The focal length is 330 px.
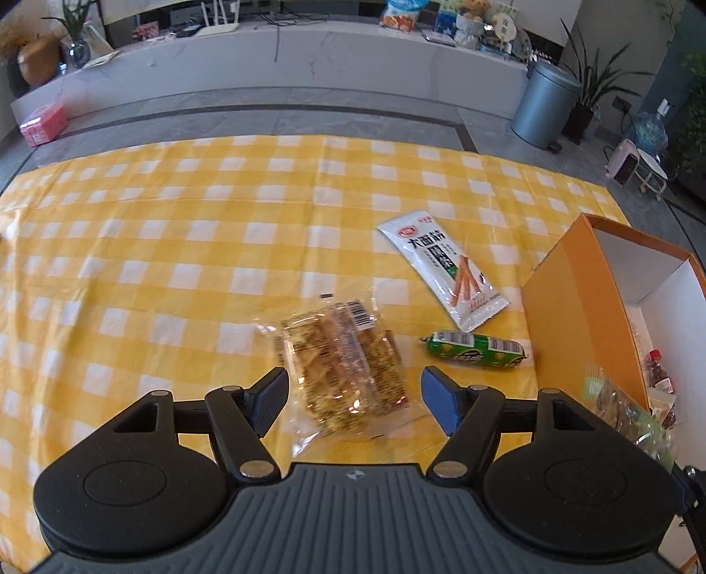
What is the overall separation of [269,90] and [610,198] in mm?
1410

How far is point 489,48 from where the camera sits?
1149mm

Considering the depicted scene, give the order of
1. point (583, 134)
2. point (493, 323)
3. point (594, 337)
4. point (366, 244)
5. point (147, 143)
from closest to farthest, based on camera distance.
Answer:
point (594, 337) → point (493, 323) → point (366, 244) → point (147, 143) → point (583, 134)

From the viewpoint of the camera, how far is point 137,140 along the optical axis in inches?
40.83

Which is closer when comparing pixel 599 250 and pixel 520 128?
pixel 599 250

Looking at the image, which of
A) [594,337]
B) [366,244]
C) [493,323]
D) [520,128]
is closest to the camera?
[594,337]

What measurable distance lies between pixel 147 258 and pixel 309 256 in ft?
0.541

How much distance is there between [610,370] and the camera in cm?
16.6

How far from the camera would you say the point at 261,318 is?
0.260 m

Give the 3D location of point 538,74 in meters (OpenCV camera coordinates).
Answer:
(0.788, -0.962, 1.029)

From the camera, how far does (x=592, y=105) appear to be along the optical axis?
1.241 meters

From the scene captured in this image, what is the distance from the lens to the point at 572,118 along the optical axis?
4.361 ft

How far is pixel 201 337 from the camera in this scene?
9.64 inches

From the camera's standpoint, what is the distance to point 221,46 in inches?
41.73

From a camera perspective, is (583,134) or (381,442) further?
(583,134)

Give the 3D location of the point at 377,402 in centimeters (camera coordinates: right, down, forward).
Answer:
(1.4, 6.9, 20.9)

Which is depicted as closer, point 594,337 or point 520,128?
point 594,337

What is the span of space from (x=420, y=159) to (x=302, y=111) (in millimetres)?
1008

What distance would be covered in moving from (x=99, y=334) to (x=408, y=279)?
29.1cm

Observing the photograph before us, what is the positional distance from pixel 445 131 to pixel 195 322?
1.273 meters

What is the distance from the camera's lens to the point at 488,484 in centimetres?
5.3

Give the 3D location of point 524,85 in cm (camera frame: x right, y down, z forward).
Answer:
(80.2, -100.6, 119.4)

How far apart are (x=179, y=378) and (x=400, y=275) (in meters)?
0.207
